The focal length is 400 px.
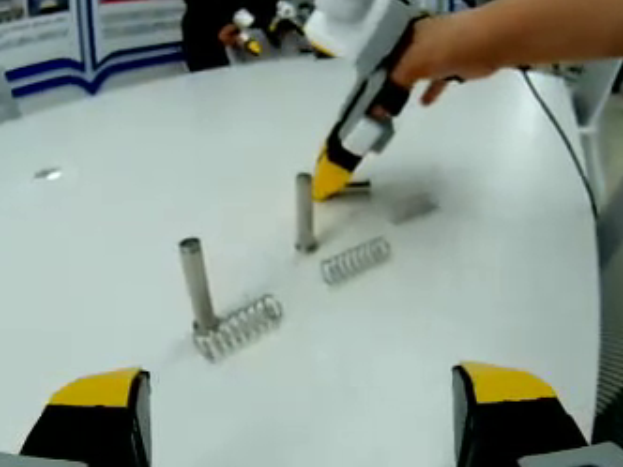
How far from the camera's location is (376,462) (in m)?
0.152

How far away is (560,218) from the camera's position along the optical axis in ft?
1.085

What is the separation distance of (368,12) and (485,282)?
21.1 centimetres

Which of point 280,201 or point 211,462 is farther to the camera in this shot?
point 280,201

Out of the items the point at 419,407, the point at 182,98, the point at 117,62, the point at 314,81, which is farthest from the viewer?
the point at 117,62

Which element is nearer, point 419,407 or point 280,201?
point 419,407

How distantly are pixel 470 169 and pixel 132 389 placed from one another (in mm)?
432

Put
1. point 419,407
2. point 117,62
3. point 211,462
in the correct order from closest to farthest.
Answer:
point 211,462 → point 419,407 → point 117,62

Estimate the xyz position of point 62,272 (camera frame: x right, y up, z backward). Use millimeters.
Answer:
(-192, -36, -265)

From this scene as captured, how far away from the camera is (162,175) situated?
435 mm

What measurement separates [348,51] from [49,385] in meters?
0.297

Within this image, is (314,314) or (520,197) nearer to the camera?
(314,314)

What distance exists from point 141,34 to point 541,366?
268.1cm

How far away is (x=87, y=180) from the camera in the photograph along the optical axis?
420mm

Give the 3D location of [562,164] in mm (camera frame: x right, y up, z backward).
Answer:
(344, 84, -460)

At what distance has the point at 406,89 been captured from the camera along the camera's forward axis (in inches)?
11.31

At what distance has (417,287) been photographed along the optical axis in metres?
0.258

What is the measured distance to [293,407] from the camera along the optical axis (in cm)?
18.0

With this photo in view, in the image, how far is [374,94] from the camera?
285 millimetres

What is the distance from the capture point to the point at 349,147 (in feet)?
1.020

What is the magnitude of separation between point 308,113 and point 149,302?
50.9 cm

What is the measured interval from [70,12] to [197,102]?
1746 mm

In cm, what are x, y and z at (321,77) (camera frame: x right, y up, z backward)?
(3.2, 43.3, -104.9)
